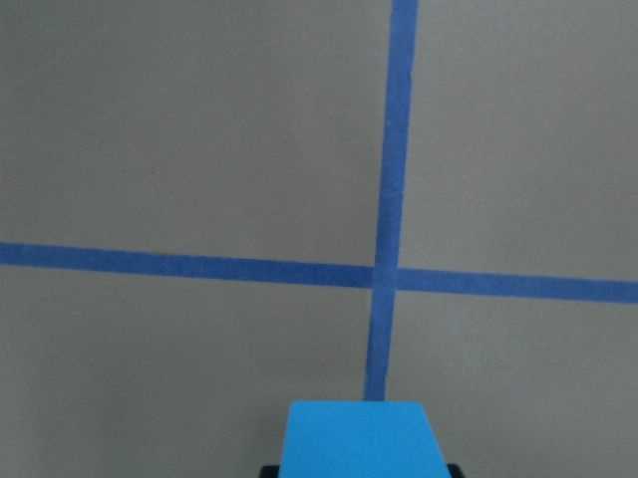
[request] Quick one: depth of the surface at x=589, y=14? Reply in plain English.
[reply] 17.6 centimetres.
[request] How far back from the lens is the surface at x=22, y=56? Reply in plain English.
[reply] Roughly 17.9 centimetres from the viewpoint.
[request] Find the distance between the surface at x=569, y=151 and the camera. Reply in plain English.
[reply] Looks like 18.6 centimetres.
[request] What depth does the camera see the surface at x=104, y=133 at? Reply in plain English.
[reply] About 18.5 centimetres from the camera.
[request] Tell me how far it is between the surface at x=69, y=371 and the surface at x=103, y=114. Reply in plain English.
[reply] Best guess: 11.5 centimetres.
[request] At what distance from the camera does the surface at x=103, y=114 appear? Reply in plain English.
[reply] It's 18.3 centimetres away.
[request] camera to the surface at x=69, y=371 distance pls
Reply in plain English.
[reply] Looks like 20.6 centimetres.
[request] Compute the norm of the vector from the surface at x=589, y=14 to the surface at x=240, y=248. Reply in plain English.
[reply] About 16.6 centimetres, straight-line.
